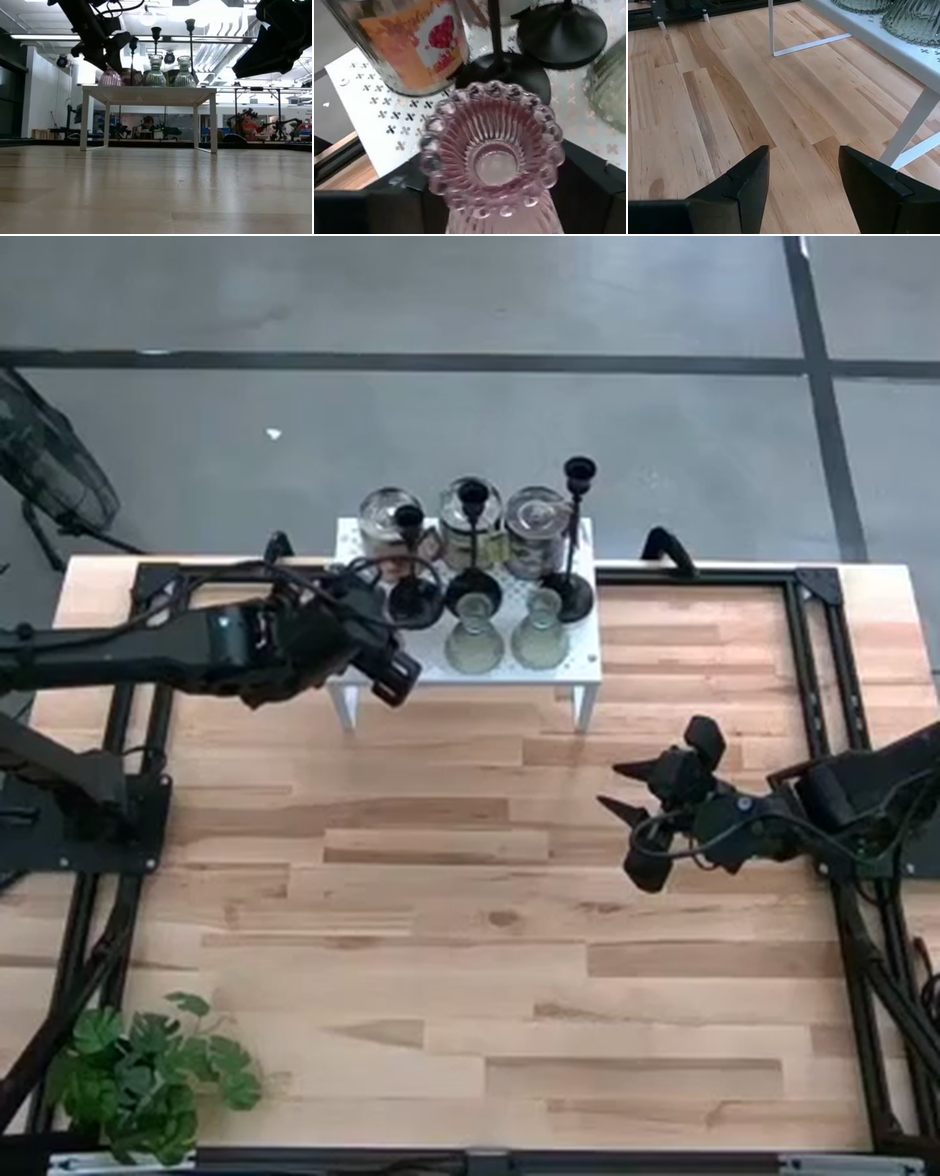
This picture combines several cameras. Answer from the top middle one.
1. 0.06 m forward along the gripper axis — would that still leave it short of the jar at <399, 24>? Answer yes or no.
No.
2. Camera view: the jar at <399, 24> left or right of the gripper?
Left.
